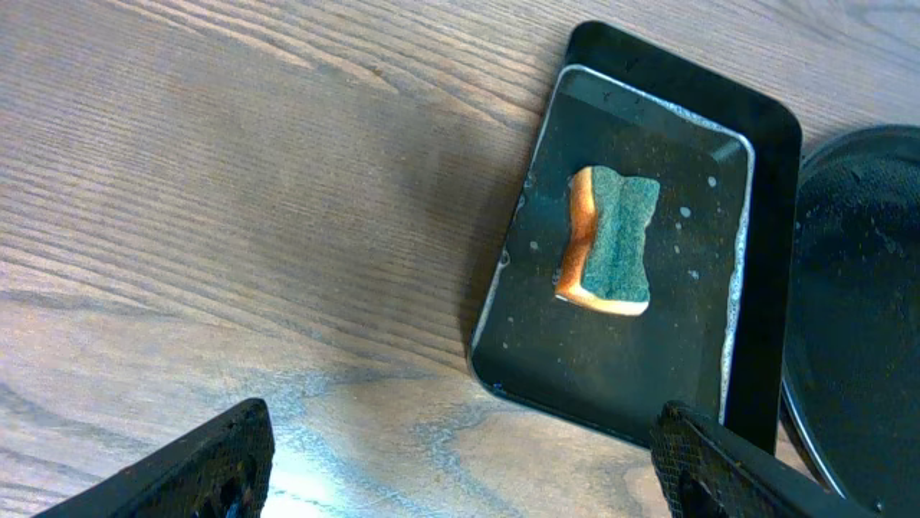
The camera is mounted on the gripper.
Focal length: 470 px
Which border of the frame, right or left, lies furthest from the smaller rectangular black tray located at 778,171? left
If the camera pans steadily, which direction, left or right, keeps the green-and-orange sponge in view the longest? right
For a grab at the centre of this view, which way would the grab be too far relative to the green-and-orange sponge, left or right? left
